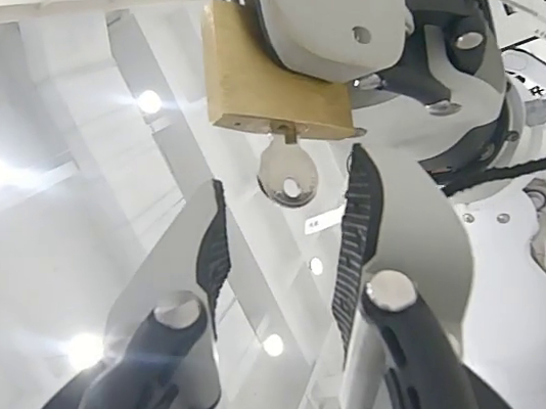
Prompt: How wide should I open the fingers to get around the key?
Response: 18 mm

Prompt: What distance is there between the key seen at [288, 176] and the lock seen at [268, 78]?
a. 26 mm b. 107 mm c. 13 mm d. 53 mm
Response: a

